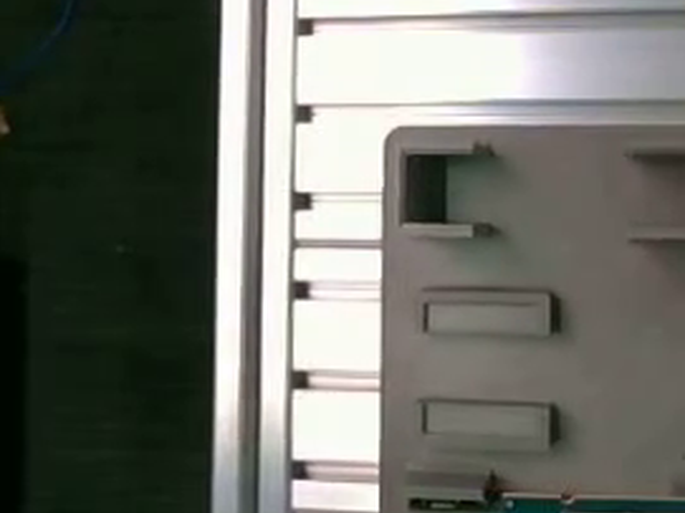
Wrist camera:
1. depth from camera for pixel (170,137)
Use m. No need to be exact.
1.40 meters
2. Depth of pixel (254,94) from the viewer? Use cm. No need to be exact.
48 centimeters
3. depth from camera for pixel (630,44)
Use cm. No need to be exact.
42 centimeters
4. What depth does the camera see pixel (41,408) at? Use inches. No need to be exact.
58 inches
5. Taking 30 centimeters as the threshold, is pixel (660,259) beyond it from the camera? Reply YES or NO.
YES
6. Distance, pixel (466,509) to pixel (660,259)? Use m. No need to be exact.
0.13 meters
